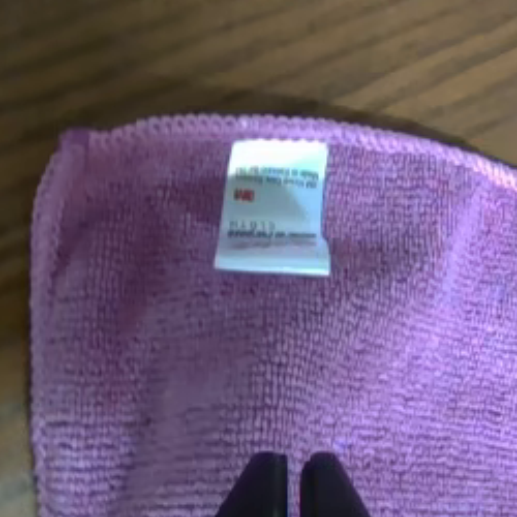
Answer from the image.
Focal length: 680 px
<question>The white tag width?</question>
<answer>0.020m.</answer>
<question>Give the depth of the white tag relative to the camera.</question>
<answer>0.136m.</answer>
